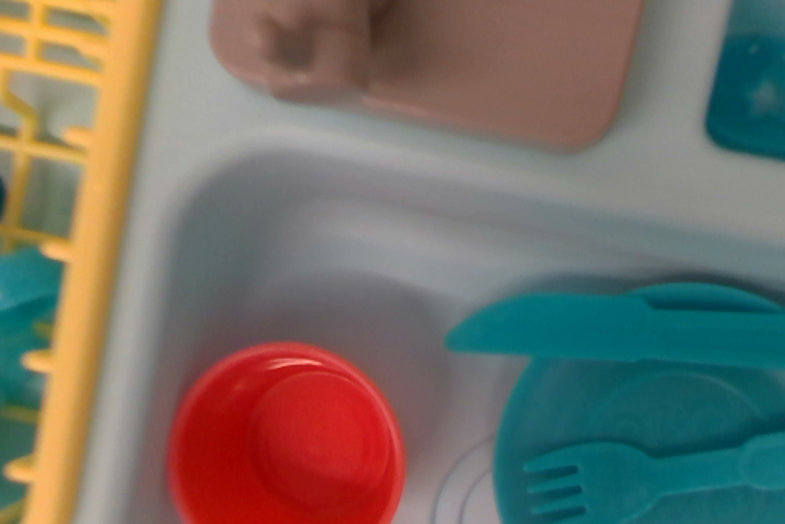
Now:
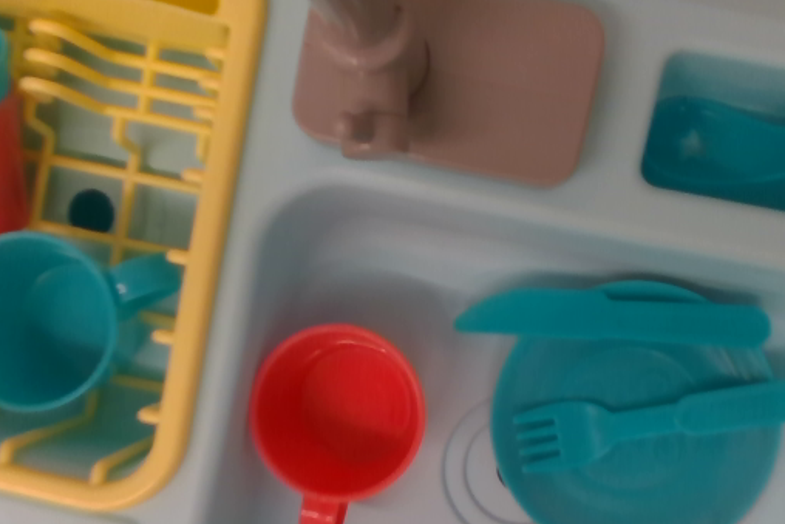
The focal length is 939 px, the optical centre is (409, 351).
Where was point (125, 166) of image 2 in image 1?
[17, 133]
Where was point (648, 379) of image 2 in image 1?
[702, 413]
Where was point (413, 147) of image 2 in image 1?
[382, 92]
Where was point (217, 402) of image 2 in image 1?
[115, 451]
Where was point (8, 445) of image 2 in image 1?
out of view
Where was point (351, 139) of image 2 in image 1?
[276, 62]
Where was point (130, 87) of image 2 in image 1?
[15, 27]
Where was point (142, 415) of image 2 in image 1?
[11, 470]
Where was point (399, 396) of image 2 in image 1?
[374, 434]
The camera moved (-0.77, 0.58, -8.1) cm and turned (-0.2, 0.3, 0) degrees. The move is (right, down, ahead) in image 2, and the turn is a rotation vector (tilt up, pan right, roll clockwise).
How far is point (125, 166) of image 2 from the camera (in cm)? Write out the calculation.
In image 1: (17, 133)
Lens distortion: small
With the camera's turn undone = (17, 133) rotated by (0.2, -0.3, 0) degrees = (11, 129)
Disparity in x = 11 - 125 = -114 px
Pixels from centre = 11 - 409 = -398 px
Depth = (focal length * move right - pixels from centre * move ahead) / disparity = (939 * (-0.77) - (-398) * (-8.1)) / (-114) = (-723.03 - 3223.8) / (-114) = -3946.83 / (-114) = 34.6 cm
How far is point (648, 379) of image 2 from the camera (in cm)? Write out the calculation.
In image 1: (702, 413)
Lens distortion: small
With the camera's turn undone = (702, 413) rotated by (0.2, -0.3, 0) degrees = (697, 410)
Disparity in x = 697 - 648 = 49 px
Pixels from centre = 697 - 409 = 288 px
Depth = (focal length * move right - pixels from centre * move ahead) / disparity = (939 * (-0.77) - 288 * (-8.1)) / 49 = (-723.03 - (-2332.8)) / 49 = 1609.77 / 49 = 32.9 cm
